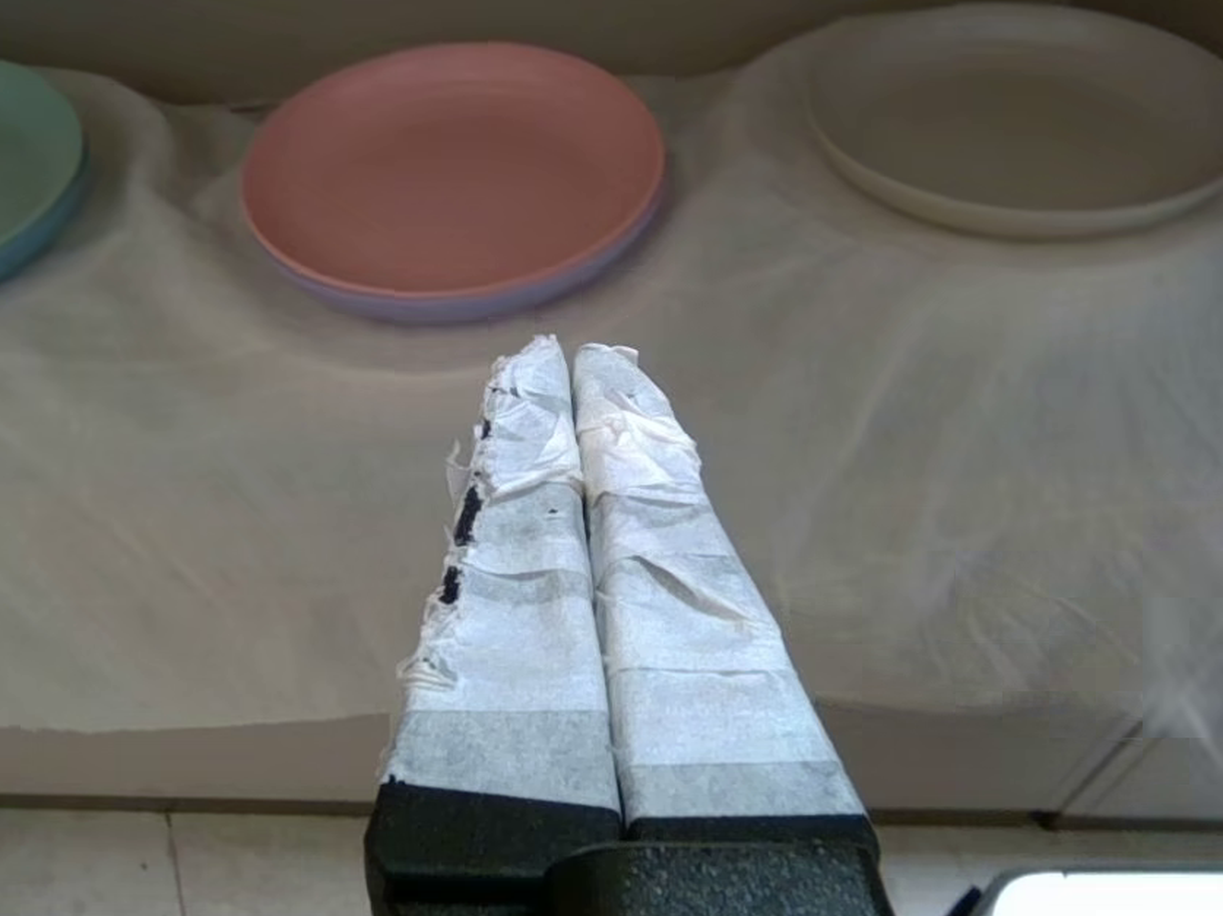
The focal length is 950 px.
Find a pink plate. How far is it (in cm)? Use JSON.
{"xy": [452, 171], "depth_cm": 47.0}
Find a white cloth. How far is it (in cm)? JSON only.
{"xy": [75, 482], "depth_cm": 40.6}
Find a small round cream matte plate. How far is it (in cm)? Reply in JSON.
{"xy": [1030, 120], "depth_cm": 47.8}
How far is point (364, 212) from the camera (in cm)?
45.0
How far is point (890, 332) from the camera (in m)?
0.396
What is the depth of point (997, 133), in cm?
47.3
